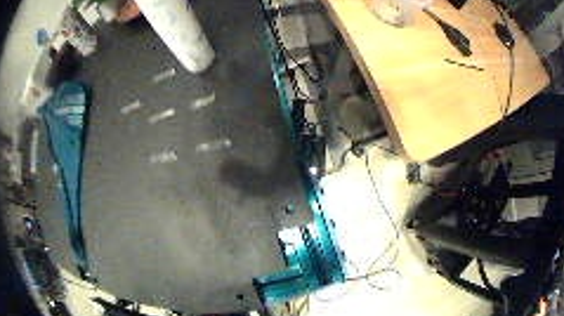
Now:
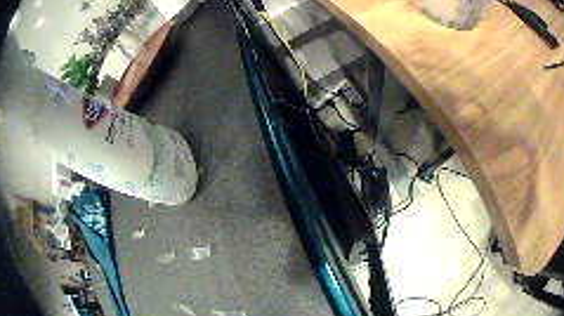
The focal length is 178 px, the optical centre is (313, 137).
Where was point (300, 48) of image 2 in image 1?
[285, 16]
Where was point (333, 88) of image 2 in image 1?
[298, 60]
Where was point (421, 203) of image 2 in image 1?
[348, 171]
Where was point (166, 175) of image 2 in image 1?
[203, 43]
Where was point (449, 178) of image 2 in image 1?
[377, 154]
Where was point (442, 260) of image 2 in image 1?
[361, 226]
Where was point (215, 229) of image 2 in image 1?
[221, 84]
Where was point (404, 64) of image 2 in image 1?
[348, 31]
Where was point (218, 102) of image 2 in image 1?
[236, 21]
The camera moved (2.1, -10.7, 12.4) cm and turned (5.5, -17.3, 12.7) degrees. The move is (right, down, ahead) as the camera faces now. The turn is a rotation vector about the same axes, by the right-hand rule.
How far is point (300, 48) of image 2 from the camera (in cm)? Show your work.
Same point in image 1: (285, 16)
Lens distortion: too large to triangulate
Estimated depth ≈ 74.7 cm
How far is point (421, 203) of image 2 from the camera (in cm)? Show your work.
Same point in image 1: (348, 171)
Lens distortion: too large to triangulate
Estimated depth ≈ 75.4 cm
